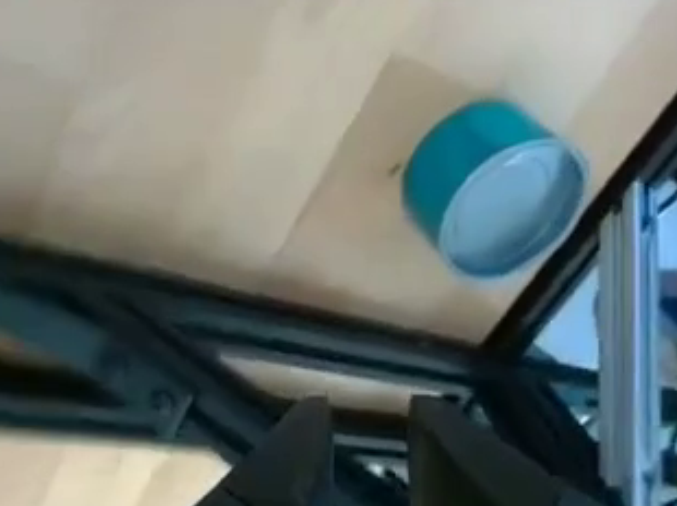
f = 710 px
distance camera to the teal can	25.5 centimeters
the teal can physical width	6.8 centimeters
